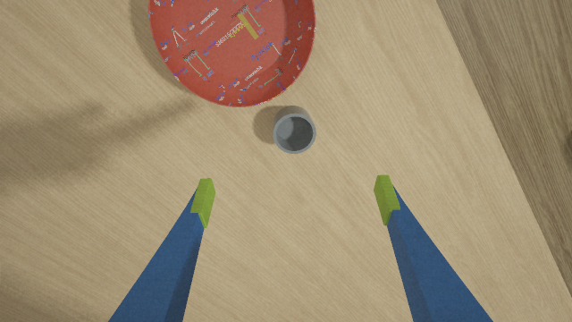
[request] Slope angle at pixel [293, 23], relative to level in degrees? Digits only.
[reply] 45
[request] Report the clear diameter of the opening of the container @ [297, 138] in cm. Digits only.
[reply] 3.6
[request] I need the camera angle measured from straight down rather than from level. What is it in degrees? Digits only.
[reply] 27
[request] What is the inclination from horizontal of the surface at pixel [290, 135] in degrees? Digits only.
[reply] 1
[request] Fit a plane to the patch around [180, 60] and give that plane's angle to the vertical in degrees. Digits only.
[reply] 35
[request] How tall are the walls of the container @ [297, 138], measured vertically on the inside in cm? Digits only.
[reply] 2.4
